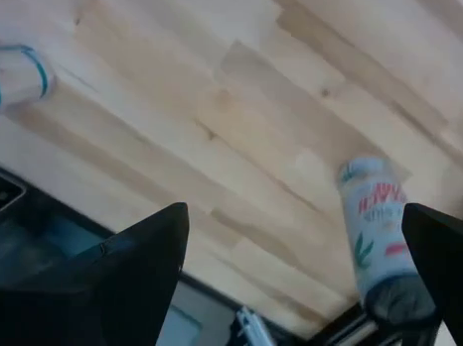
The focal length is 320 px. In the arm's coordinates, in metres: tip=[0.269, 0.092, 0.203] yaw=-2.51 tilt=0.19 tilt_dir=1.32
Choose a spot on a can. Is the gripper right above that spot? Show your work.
Can: at (4, 72)
Spot straight below the gripper: (320, 79)
Gap right in the image: about -0.251 m
Gap up in the image: about 0.013 m
Image right, in the arm's axes = (cos(yaw), sin(yaw)) = (cos(-2.51), sin(-2.51)) = (-0.807, -0.590)
Image up, in the arm's axes = (-sin(yaw), cos(yaw)) = (0.590, -0.807)
Move = gap right * image right + gap up * image up = -0.251 * (-0.807, -0.590) + 0.013 * (0.590, -0.807) = (0.210, 0.138) m
New position = tip + move = (0.269, 0.092) + (0.210, 0.138) = (0.479, 0.230) m
Distance to move = sqrt(0.210^2 + 0.138^2) = 0.251 m
Lined up (within 0.02 m)? 0.251 >= 0.02, so no
